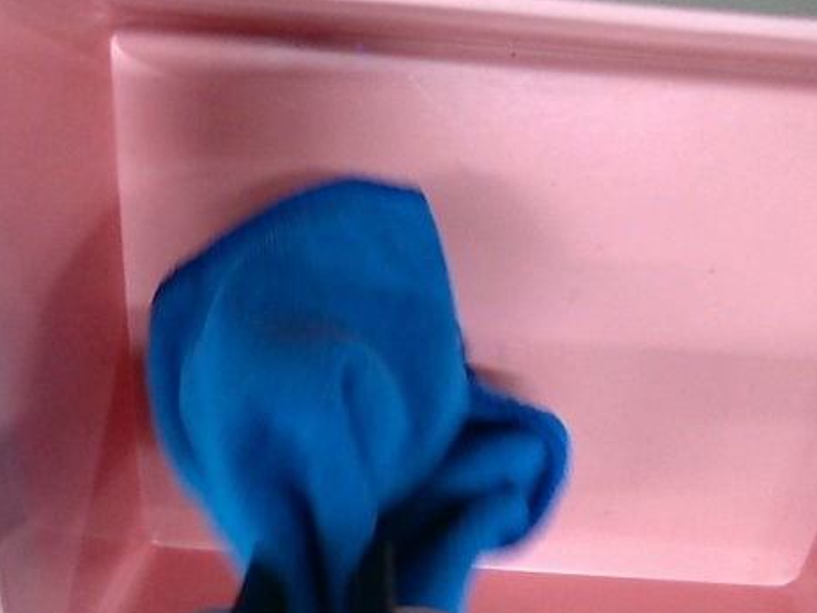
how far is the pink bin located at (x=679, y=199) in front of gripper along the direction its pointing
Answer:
8.4 cm along the approach axis.
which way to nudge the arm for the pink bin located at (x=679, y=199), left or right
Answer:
Pretty sure it's right.
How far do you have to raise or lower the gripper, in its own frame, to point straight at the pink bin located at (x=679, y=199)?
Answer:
Go 9.6 cm up.
